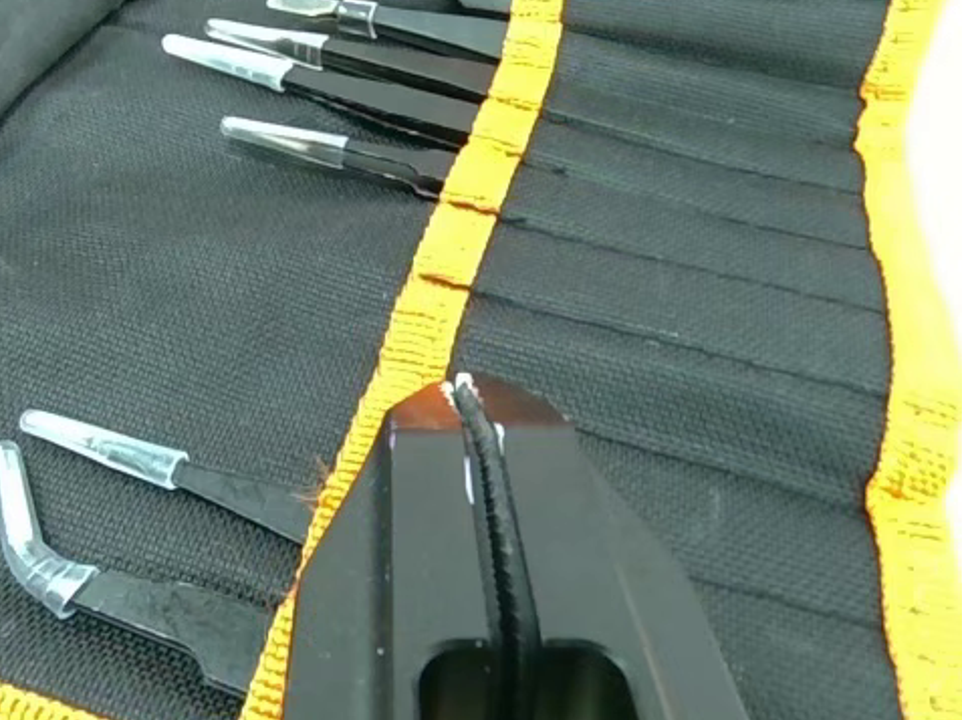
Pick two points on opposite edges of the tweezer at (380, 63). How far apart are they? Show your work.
True size ≈ 5.7 cm
Opposite edges: (207, 31), (488, 83)
Apparent size = √((488 − 207)² + (83 − 31)²) = 286 px
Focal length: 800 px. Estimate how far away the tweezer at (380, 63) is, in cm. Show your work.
Distance = focal length × true size / apparent size = 800 × 5.7 / 286 = 15.9 cm
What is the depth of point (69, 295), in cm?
12.5
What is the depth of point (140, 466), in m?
0.10
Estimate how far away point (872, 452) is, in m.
0.10
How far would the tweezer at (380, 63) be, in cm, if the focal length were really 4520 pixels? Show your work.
Distance = focal length × true size / apparent size = 4520 × 5.7 / 286 = 90.1 cm
